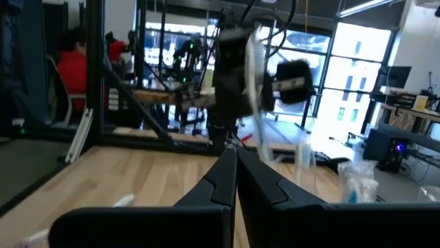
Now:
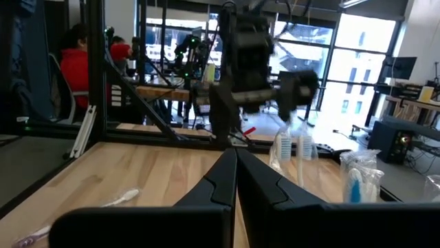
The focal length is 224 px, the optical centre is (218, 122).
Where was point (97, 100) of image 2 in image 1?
[95, 104]
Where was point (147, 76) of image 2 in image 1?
[145, 80]
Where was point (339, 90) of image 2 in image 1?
[336, 97]
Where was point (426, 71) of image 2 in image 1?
[420, 81]
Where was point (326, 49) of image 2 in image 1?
[323, 57]
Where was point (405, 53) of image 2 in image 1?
[400, 62]
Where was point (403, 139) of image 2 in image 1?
[398, 147]
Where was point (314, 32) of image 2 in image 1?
[311, 39]
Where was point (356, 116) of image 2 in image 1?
[352, 124]
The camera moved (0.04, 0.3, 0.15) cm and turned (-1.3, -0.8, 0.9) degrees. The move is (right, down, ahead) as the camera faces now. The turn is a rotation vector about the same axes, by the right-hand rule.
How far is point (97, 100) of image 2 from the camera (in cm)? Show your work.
Match in image 1: (95, 104)
Lens distortion: small
Without the rotation = (95, 104) rotated by (1.3, 0.8, -0.9) degrees = (98, 101)
Parallax in x = 98 - 97 = 1 px, too small to triangulate
Estimated depth: about 61.3 cm
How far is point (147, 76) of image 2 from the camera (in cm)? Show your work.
Match in image 1: (145, 80)
Lens distortion: small
Without the rotation = (145, 80) rotated by (1.3, 0.8, -0.9) degrees = (147, 76)
Parallax in x = 147 - 147 = 0 px, too small to triangulate
Estimated depth: about 189.2 cm
